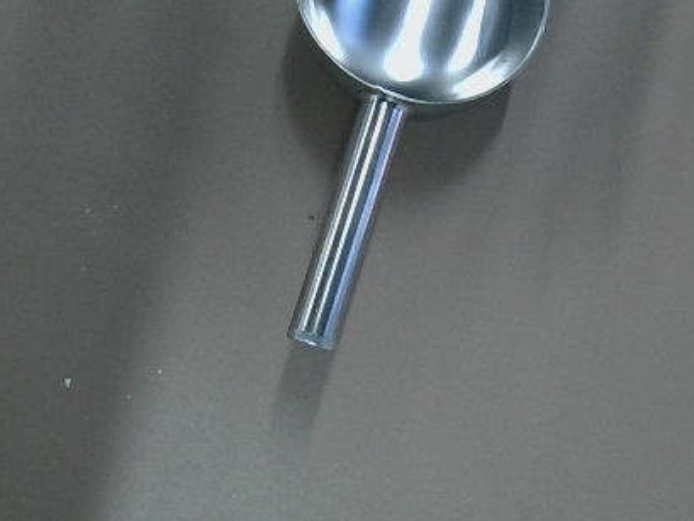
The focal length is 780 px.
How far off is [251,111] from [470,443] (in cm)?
17.1

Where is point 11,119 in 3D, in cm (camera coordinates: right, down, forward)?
(-13.6, -5.7, 32.5)

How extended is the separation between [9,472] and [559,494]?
0.772 feet

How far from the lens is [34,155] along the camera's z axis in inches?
12.82

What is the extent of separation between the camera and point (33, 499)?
32.4 centimetres

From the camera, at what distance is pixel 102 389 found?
32.7cm

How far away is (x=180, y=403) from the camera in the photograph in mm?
329

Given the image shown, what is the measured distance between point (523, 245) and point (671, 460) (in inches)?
4.69

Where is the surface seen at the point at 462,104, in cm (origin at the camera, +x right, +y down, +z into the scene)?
(4.2, -5.7, 29.1)

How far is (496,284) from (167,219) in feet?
0.47

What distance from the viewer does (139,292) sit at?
328 mm

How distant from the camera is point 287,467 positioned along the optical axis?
33.3 cm

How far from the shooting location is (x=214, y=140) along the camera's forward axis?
0.33 metres

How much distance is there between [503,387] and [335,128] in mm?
134

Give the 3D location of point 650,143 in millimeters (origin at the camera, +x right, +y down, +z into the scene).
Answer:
(134, -52, 346)

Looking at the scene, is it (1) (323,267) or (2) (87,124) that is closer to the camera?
(1) (323,267)

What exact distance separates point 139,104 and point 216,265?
0.07 metres

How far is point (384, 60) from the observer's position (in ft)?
1.03

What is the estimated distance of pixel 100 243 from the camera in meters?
0.33

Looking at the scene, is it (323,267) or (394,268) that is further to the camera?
(394,268)

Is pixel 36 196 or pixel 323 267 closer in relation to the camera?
pixel 323 267
